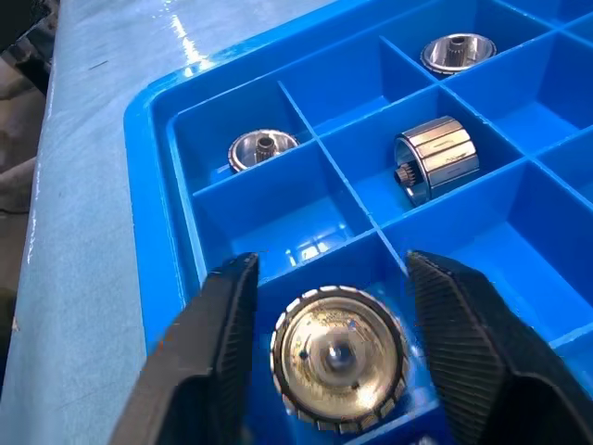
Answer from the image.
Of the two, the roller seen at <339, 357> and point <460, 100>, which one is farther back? Point <460, 100>
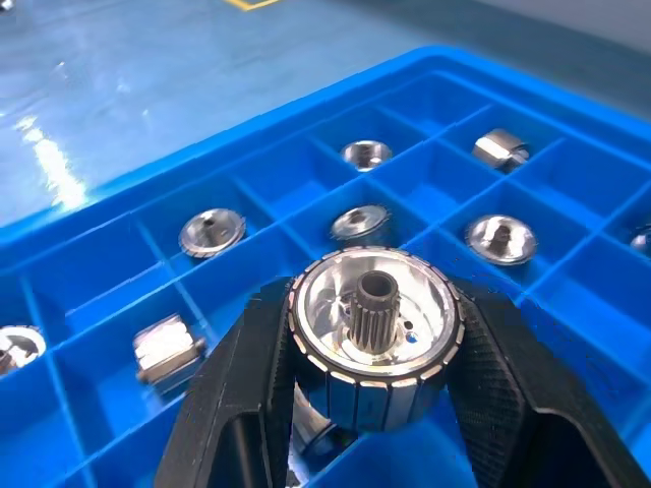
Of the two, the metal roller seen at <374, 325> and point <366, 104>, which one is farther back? Point <366, 104>
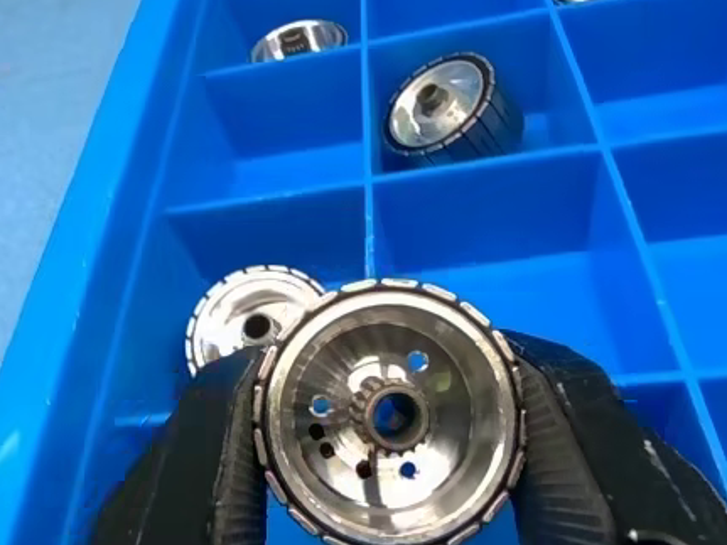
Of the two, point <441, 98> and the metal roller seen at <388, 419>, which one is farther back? Point <441, 98>
